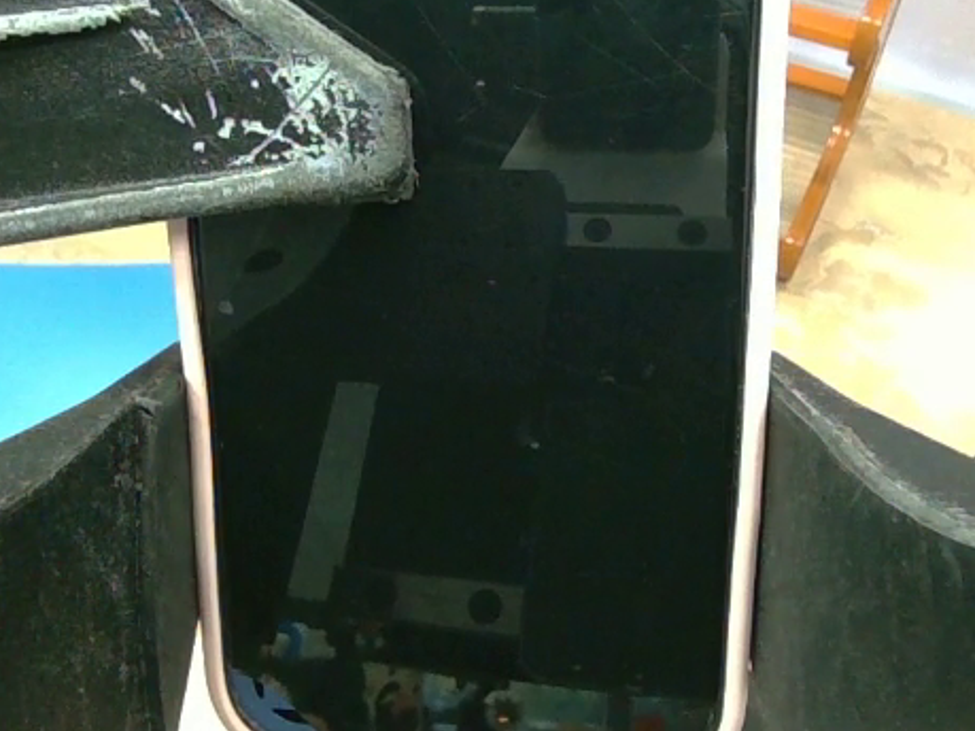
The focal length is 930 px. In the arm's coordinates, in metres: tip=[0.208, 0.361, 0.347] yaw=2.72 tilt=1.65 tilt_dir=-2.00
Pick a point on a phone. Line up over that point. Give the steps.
Phone: pixel (481, 349)
Where the gripper would land: (472, 347)
Error right in the image ≈ 0.004 m
Error up in the image ≈ -0.023 m
Image right, in the arm's axes = (cos(yaw), sin(yaw)) = (cos(2.72), sin(2.72)) = (-0.912, 0.409)
Image up, in the arm's axes = (-sin(yaw), cos(yaw)) = (-0.409, -0.912)
Move = error right · image right + error up · image up = 0.004 · (-0.912, 0.409) + (-0.023) · (-0.409, -0.912) = (0.006, 0.023) m
New position = tip + move = (0.208, 0.361) + (0.006, 0.023) = (0.214, 0.384) m
Distance to move = √(0.006² + 0.023²) = 0.024 m
Lined up already (within 0.02 m)? 0.024 ≥ 0.02, so no
